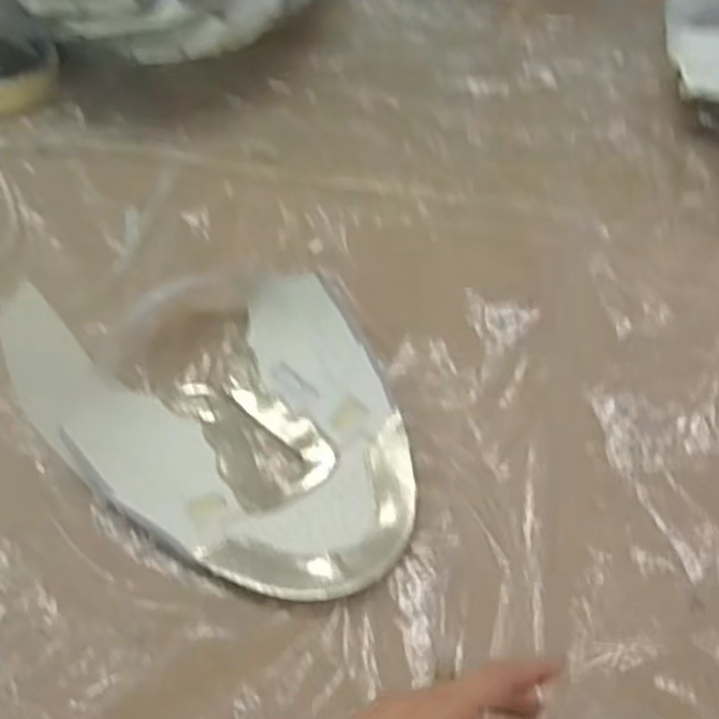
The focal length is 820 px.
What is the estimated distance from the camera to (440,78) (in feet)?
2.130

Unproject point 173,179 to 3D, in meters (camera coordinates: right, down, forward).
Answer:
(-0.128, -0.120, 0.591)

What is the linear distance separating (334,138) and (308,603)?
0.341 metres

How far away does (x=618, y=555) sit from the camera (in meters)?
0.427

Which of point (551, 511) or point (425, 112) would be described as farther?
point (425, 112)

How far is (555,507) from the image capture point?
440 mm

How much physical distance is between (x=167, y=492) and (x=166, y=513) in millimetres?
14

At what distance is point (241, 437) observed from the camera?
483 mm

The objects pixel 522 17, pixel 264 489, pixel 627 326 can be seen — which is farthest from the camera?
pixel 522 17

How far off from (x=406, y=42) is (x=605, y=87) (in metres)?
0.158

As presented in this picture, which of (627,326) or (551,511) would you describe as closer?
(551,511)

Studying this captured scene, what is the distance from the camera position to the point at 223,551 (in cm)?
43.3

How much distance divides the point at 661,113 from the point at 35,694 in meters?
0.559

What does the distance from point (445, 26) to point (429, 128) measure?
0.122m

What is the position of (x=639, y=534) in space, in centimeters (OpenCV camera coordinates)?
(15.0, 9.6, 43.3)

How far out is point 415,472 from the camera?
0.455 meters

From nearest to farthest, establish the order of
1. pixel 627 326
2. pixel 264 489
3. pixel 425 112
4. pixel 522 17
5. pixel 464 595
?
pixel 464 595
pixel 264 489
pixel 627 326
pixel 425 112
pixel 522 17

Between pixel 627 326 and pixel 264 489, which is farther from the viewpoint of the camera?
pixel 627 326

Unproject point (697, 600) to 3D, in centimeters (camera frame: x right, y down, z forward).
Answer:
(17.4, 12.5, 40.9)

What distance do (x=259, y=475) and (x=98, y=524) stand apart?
0.306 feet

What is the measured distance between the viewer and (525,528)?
42.3 centimetres

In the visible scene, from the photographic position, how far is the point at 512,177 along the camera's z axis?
58.9 cm

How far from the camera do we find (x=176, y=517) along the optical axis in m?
0.443
